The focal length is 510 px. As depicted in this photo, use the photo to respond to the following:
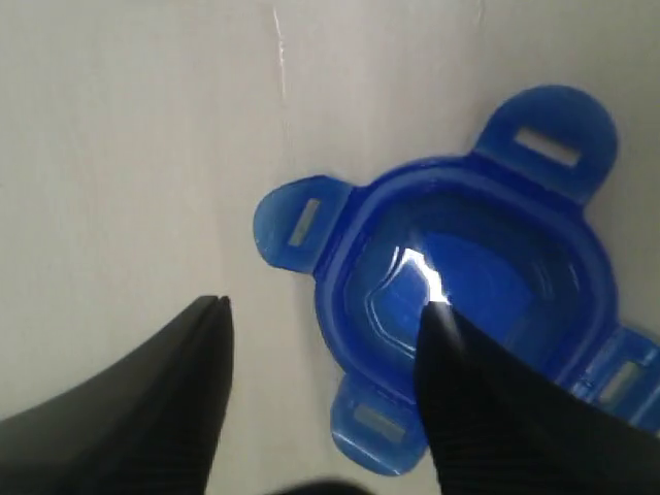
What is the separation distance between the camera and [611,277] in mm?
143

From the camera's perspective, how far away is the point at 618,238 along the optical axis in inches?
5.52

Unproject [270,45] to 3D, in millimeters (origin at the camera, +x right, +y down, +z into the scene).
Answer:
(-17, -54, 154)

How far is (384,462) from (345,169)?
0.342 ft

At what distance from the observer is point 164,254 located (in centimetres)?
18.6

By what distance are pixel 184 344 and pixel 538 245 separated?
0.339 ft

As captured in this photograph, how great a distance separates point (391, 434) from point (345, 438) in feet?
0.06

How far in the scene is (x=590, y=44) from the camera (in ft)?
0.43

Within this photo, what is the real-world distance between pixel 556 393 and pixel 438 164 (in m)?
0.08

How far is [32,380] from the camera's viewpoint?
0.23 meters

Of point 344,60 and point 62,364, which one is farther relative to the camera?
point 62,364

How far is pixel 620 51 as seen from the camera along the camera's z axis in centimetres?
12.9

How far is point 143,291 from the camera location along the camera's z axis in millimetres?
194

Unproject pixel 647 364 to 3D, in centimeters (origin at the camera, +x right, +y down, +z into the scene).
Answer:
(9.0, 3.9, 14.4)

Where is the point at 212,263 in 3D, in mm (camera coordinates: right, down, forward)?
(-41, 14, 181)

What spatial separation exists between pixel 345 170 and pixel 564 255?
6.8cm

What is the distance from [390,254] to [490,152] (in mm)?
43

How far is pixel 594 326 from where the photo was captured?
146 millimetres

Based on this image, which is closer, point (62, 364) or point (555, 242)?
point (555, 242)

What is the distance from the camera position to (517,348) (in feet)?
0.52
